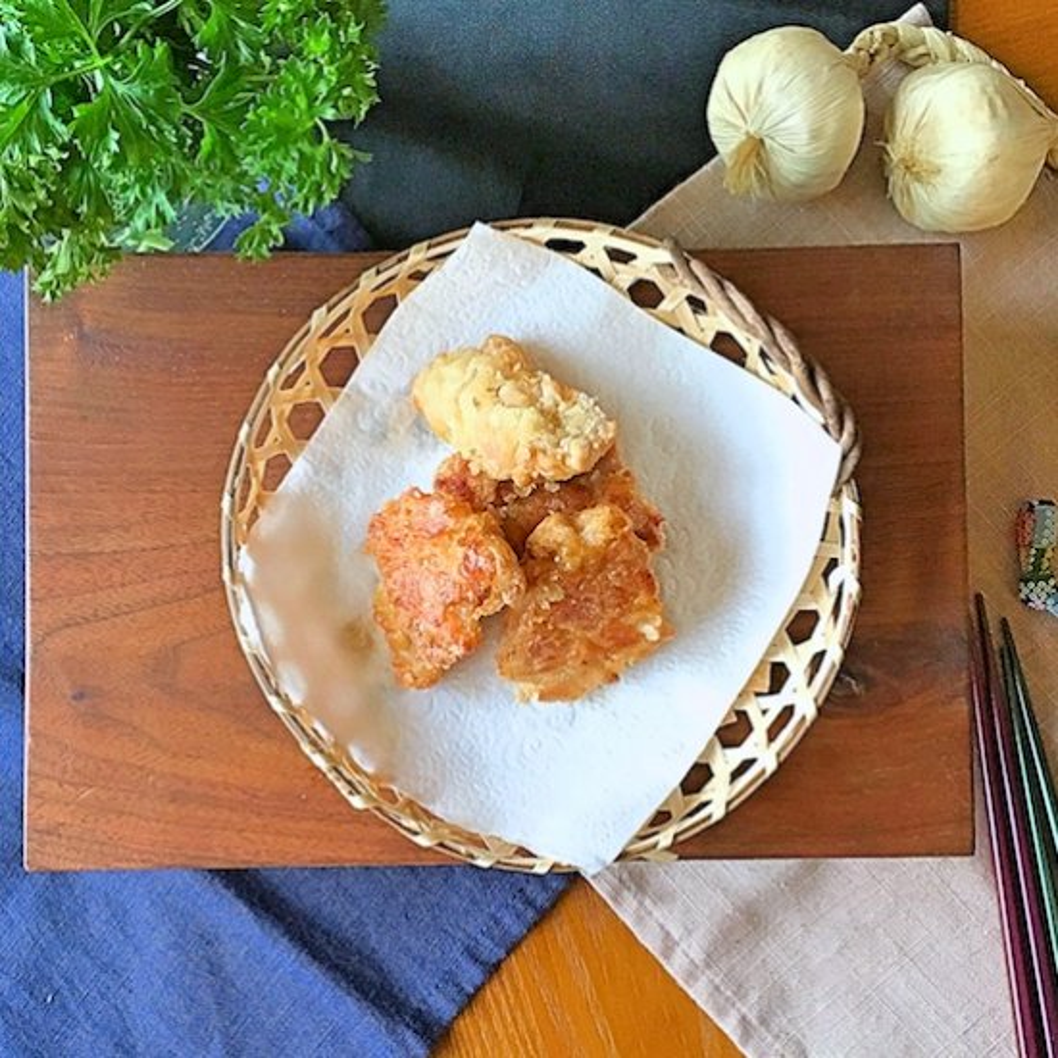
The distance between the lens and the woven bamboo basket is 85 centimetres.
The z-distance from the camera to the white garlic head at x=785, y=114 is 86 centimetres.
The range from the camera to the fried chicken piece at x=553, y=499 is 83 centimetres.
